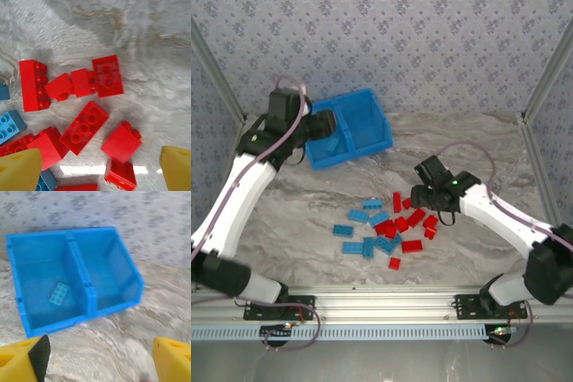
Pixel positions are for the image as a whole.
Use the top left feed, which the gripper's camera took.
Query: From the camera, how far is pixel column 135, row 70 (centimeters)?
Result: 20.4cm
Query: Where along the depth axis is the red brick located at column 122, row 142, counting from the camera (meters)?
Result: 0.177m
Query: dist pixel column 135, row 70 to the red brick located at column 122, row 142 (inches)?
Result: 3.7in
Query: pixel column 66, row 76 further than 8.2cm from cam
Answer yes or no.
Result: yes
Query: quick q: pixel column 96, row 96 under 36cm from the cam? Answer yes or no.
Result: yes
